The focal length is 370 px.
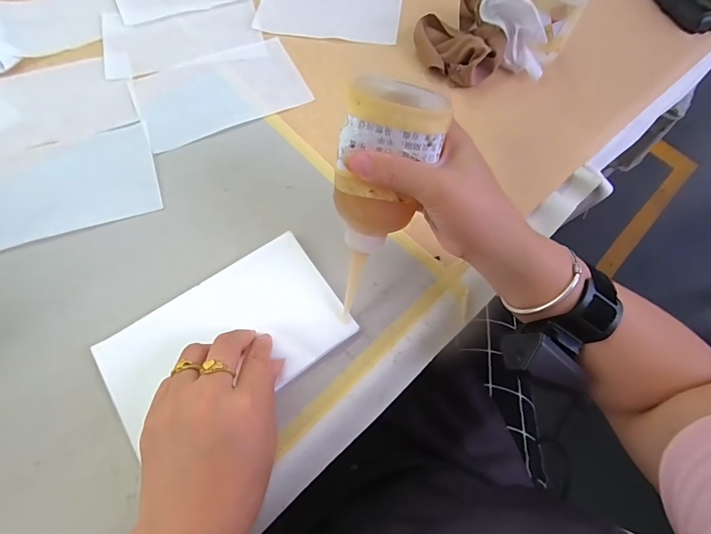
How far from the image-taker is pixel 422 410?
1.581 feet

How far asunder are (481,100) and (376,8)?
0.19 meters

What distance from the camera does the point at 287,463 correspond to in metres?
0.28

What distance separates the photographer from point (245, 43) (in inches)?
17.25

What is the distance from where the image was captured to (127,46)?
42.9 cm

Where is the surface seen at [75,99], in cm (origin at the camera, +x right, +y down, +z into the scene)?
(-30.0, -18.0, 40.1)

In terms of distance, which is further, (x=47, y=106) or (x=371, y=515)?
(x=47, y=106)

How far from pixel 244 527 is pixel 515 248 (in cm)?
23.5

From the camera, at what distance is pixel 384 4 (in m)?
0.46

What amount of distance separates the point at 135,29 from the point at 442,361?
22.42 inches

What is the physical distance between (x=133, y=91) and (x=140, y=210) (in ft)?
0.51

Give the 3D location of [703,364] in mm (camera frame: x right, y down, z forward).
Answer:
(264, 74, 270)

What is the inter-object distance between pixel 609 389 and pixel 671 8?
21.53 inches

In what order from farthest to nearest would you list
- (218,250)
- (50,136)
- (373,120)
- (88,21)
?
1. (88,21)
2. (50,136)
3. (218,250)
4. (373,120)

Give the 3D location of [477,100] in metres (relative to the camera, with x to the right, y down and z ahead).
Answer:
(0.140, -0.189, 0.406)

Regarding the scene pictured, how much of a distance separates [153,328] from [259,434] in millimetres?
135

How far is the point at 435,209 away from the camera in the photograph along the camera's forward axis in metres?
0.23

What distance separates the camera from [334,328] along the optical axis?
31.2cm

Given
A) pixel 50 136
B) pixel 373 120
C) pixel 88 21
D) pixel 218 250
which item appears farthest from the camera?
pixel 88 21

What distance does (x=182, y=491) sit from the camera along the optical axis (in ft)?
0.68

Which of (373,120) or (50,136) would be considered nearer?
(373,120)

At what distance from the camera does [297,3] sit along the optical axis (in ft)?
1.51
